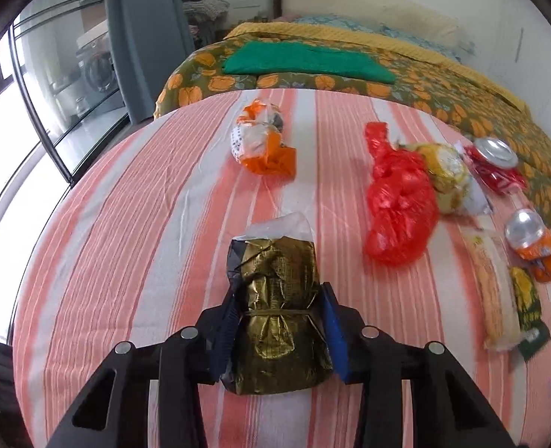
In the actual world, the gold foil wrapper at (274, 314) is how far from the striped tablecloth at (131, 217)?
(1) 0.145 m
(2) 0.286 m
(1) 0.145 m
is the gold foil wrapper at (274, 314) behind the striped tablecloth at (131, 217) depth-wise
(1) Yes
(2) No
(2) No
Let me know the depth of pixel (152, 126).
(1) 0.258 m
(2) 0.389 m
(1) 0.258 m
depth check: pixel (334, 264) beyond pixel (433, 385)?
(1) Yes
(2) No
(1) Yes
How far do you reckon pixel (433, 385) is from pixel (334, 264)?
(1) 0.396 m
(2) 0.797 m
(3) 0.098 m
(4) 0.196 m
(3) 0.098 m
Which of the two, pixel (106, 344) or pixel (351, 115), is further from the camera?
(1) pixel (106, 344)
(2) pixel (351, 115)
(2) pixel (351, 115)
How far is pixel (450, 335) from me, looking through this camera?
(1) 0.049 m
(2) 0.208 m
(3) 0.101 m
(3) 0.101 m
Would pixel (329, 278) be more than 0.2 m from the camera in this shot?
(1) Yes
(2) No
(2) No
